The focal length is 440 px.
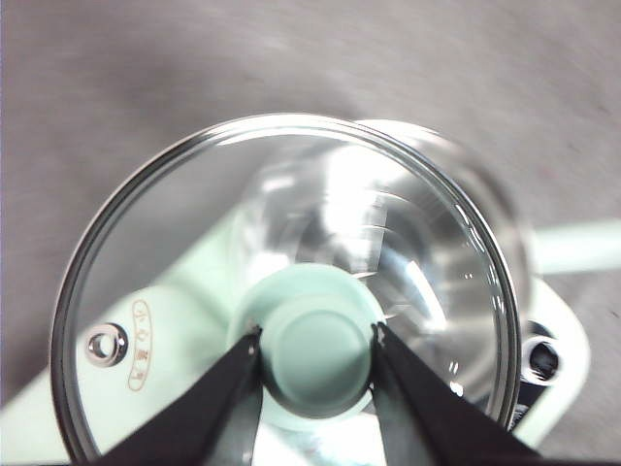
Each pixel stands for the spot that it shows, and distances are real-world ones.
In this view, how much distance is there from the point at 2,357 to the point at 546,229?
1.494 ft

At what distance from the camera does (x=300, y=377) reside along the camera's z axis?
0.10 meters

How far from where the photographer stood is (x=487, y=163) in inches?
15.59

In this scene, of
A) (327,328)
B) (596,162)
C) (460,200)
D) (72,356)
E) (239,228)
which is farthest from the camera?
(596,162)

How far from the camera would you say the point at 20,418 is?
0.25 metres

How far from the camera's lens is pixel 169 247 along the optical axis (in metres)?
0.17

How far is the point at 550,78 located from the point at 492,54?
5.9 cm

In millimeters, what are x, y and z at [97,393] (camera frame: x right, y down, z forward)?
(-73, 54, 148)

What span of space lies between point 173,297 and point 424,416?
131mm

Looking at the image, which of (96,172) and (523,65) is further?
(523,65)

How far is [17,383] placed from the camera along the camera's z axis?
0.33 metres

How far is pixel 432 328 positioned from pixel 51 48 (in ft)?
1.28

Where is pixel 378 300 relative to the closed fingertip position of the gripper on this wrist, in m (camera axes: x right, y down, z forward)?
(0.023, -0.003, 0.052)

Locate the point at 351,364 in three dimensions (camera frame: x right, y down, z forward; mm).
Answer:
(8, 31, 106)

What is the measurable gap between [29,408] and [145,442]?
0.24 m

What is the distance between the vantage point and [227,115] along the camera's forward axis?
0.38 meters

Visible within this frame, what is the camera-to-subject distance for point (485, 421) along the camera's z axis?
0.07 m

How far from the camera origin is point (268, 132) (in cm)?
16.1

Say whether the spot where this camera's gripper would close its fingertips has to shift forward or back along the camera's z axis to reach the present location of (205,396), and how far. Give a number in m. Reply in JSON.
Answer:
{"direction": "back", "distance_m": 0.038}

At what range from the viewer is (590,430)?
36.7 centimetres

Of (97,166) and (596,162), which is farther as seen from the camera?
(596,162)

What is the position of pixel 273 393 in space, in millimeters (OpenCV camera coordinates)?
(-11, 38, 106)

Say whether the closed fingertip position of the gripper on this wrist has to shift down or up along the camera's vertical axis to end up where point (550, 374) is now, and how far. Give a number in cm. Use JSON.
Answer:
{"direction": "down", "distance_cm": 6.5}

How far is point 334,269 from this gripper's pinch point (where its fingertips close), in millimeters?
20

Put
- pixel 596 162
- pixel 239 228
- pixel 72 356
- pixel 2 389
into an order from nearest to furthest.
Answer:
pixel 72 356 < pixel 239 228 < pixel 2 389 < pixel 596 162

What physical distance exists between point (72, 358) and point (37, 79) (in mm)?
324

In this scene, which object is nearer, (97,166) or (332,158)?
(332,158)
